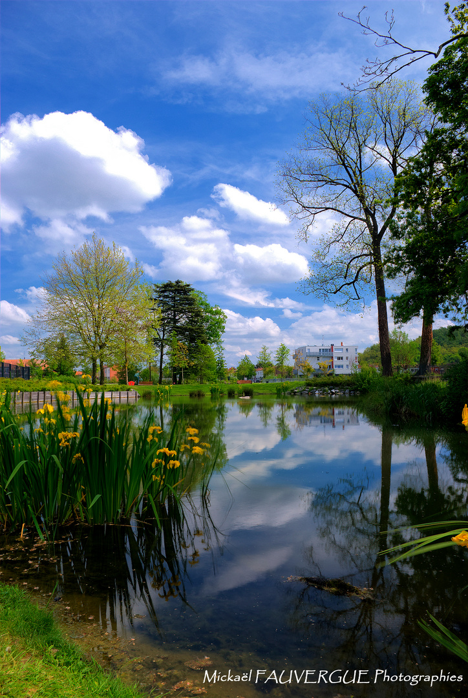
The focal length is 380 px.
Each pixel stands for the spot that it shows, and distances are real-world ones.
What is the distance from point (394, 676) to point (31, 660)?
5.29 feet

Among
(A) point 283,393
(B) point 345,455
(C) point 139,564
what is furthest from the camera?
(A) point 283,393

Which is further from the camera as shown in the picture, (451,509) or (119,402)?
(119,402)

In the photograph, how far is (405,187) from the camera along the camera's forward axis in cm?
1195

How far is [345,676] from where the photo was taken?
5.58ft

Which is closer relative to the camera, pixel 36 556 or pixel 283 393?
pixel 36 556

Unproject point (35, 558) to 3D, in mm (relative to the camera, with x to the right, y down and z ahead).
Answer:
(-1511, 1595, 2867)

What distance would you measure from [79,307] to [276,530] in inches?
986

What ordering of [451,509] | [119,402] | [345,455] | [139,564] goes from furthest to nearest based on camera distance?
1. [119,402]
2. [345,455]
3. [451,509]
4. [139,564]

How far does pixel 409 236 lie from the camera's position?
42.1 ft

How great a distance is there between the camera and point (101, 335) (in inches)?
1016

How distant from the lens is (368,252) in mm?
18562

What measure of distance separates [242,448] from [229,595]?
4.51 meters

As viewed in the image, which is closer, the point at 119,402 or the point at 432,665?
the point at 432,665

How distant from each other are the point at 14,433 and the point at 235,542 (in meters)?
2.17

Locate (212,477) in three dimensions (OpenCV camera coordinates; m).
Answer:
(-0.29, 1.75, 5.10)

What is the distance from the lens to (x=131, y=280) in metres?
27.9

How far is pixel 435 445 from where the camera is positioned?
278 inches

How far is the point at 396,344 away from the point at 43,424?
53.1 m

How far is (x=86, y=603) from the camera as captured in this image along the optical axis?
2.26 metres

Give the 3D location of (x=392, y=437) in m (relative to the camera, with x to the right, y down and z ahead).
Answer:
(3.36, 1.87, 7.95)

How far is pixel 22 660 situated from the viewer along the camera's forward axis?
1.61 metres

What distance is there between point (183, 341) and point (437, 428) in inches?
1292
